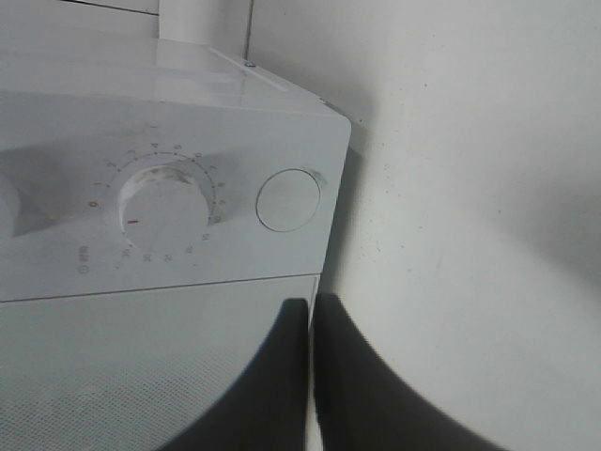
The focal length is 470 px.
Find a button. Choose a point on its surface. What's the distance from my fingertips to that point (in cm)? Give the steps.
Where the fingertips would meet: pixel (301, 330), depth ≈ 12.0 cm
Button: pixel (288, 200), depth ≈ 23.8 cm
Ahead = object depth − fingertip depth = 23.8 − 12.0 = 11.8 cm
Right of the fingertips ≈ -0.6 cm
Down from the fingertips ≈ -3.5 cm
Distance = √(ahead² + right² + down²) = √(11.8² + (-0.6)² + (-3.5)²) = 12.3 cm
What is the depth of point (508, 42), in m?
0.171
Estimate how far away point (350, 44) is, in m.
0.273
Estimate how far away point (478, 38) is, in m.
0.184
